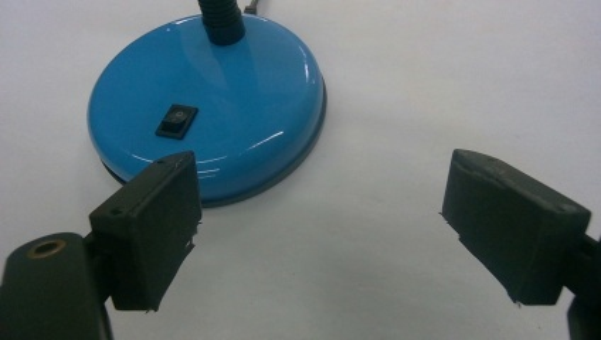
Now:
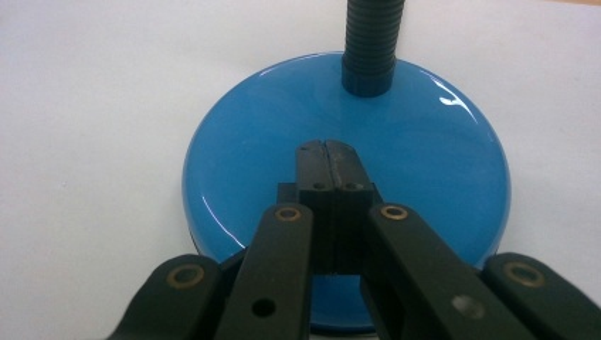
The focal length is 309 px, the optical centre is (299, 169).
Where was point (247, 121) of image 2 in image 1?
[134, 72]
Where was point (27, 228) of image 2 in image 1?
out of view
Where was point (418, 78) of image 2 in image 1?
[266, 27]
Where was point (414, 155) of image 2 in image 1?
[255, 81]
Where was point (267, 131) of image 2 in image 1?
[149, 77]
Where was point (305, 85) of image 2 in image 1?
[179, 41]
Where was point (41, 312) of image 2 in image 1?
out of view
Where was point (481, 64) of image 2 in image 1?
[330, 14]
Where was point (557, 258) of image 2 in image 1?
[359, 140]
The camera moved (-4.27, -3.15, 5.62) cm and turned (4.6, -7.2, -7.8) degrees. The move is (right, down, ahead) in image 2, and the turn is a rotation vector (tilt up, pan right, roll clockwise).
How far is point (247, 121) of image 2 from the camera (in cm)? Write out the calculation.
Match in image 1: (134, 72)
Lens distortion: small
Corrected for the turn = (134, 72) rotated by (-4.6, 7.2, 7.8) degrees = (196, 86)
Disparity in x = 196 − 247 = -51 px
Pixels from centre = 196 − 299 = -103 px
Depth = (focal length × move right − pixels from centre × move ahead) / disparity = (309 × (-4.27) − (-103) × 5.62) / (-51) = (-1319.43 − (-578.86)) / (-51) = -740.57 / (-51) = 14.5 cm
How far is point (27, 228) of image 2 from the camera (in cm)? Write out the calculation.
Match in image 1: out of view, so can't triangulate
Depth by eye ≈ 14.2 cm
